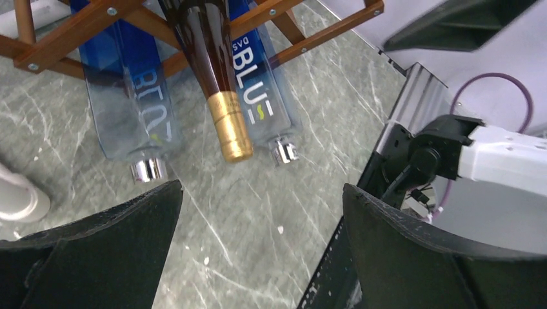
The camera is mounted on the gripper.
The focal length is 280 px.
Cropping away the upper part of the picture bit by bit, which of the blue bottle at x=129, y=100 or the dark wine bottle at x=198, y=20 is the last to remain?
the blue bottle
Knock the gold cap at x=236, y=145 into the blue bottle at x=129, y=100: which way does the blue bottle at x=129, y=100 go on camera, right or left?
left
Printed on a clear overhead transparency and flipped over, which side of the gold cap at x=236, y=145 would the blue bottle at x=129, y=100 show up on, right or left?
right
